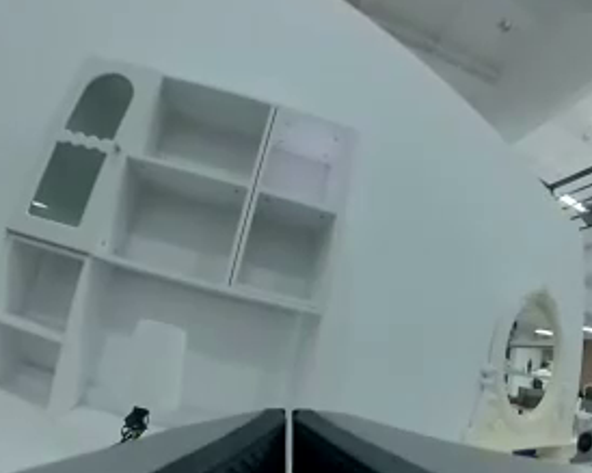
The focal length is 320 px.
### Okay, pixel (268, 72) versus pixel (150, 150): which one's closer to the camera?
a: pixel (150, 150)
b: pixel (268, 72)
a

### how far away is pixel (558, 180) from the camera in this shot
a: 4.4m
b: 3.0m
a

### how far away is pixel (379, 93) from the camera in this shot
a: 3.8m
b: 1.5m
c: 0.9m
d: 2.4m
b

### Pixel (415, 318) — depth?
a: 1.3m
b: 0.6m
a

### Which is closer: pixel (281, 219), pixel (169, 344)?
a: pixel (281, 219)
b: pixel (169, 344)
b

